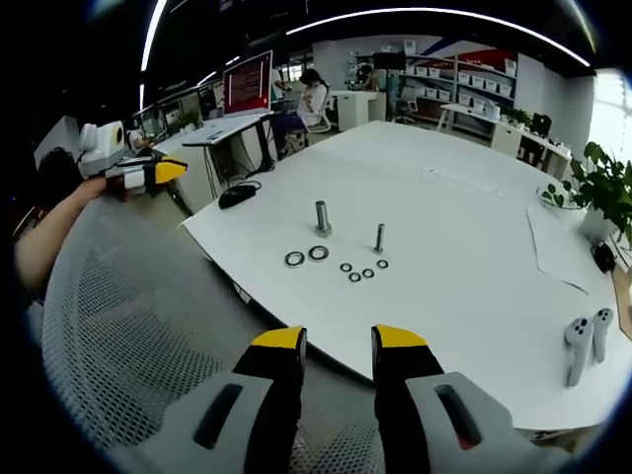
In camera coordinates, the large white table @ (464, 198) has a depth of 46.6 centimetres.
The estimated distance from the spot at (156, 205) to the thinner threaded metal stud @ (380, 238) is 362.5 centimetres.
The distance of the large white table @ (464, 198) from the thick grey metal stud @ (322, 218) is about 38.7 centimetres.
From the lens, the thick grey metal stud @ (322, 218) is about 38.1 centimetres away.
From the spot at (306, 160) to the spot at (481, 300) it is 66.1 centimetres.
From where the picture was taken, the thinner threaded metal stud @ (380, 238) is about 34.1 centimetres away.
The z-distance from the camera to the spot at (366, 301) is 29.1 centimetres.
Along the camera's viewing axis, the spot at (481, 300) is 26.1 centimetres out.
